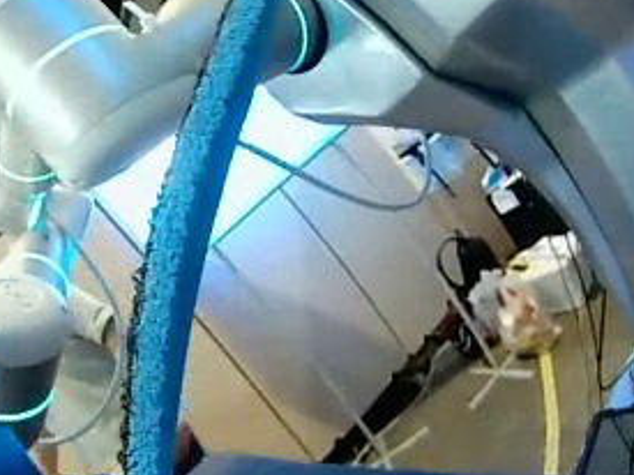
Next: the spot at pixel (229, 296) or the spot at pixel (201, 183), which is closer to the camera? Format: JSON

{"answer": "spot at pixel (201, 183)"}

Need to know if the spot at pixel (482, 70) is further from the camera than the insole at (169, 353). Format: JSON

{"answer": true}

I want the one farther from the camera, the spot at pixel (305, 194) or the spot at pixel (565, 323). Format: JSON

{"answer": "spot at pixel (305, 194)"}

The insole at (169, 353) and the spot at pixel (305, 194): distance in centimeters? Format: JSON

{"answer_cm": 257}

Order the spot at pixel (536, 349) and the spot at pixel (423, 314) by distance to the camera: which is closest? Format: JSON

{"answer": "spot at pixel (536, 349)"}

Straight-line distance, the spot at pixel (229, 296) to the spot at pixel (423, 314) in centimeters? Format: JSON

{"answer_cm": 117}

